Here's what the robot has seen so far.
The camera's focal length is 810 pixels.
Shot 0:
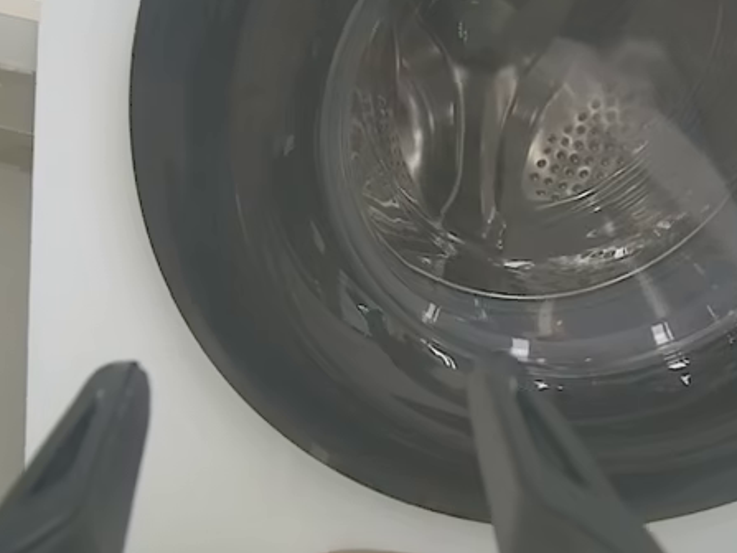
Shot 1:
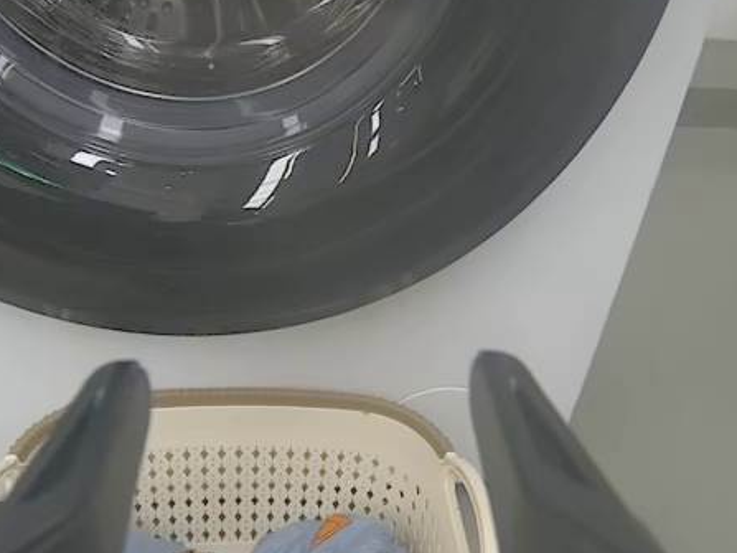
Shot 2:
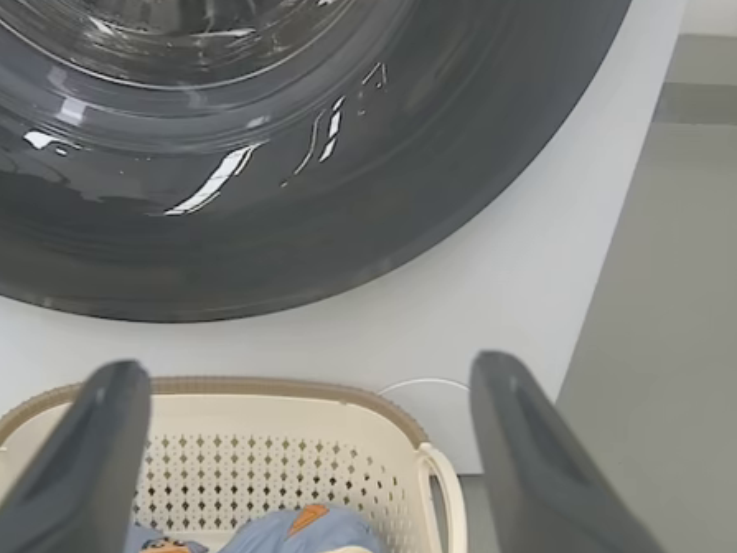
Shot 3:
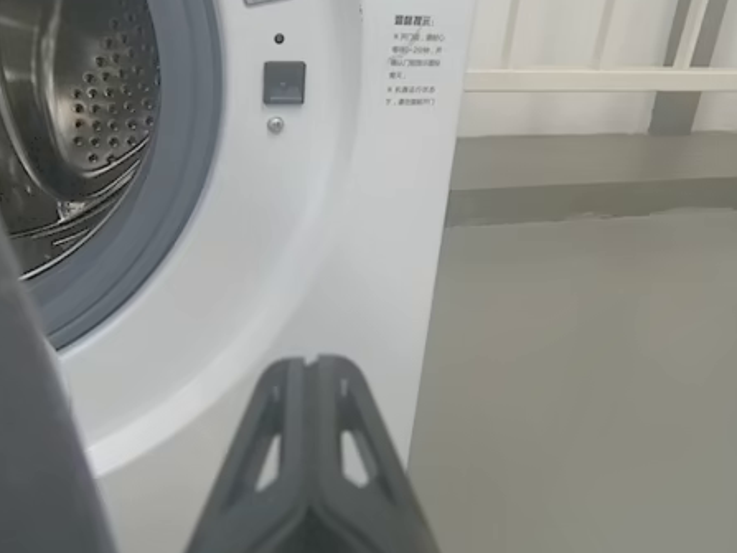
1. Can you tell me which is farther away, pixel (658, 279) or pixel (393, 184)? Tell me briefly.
The farther one is pixel (658, 279).
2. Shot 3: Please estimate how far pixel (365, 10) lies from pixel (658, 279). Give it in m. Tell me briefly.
My estimate is 0.961 meters.
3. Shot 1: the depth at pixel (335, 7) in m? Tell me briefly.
0.448 meters or so.
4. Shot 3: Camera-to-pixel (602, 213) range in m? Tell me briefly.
Pixel (602, 213) sits about 1.420 meters away.
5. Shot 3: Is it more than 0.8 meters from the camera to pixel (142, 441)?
no
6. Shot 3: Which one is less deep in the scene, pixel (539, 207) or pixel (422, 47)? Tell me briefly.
Pixel (422, 47) is the nearer one.
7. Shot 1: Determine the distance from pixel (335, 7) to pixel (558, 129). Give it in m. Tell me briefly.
It's about 0.140 meters.
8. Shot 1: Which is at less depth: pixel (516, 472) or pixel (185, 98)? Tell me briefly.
pixel (516, 472)
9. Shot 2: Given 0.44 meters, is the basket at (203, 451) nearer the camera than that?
no
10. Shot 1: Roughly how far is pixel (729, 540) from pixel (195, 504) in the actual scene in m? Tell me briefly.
About 0.415 meters, straight-line.
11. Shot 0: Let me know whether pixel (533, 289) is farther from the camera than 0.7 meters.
no
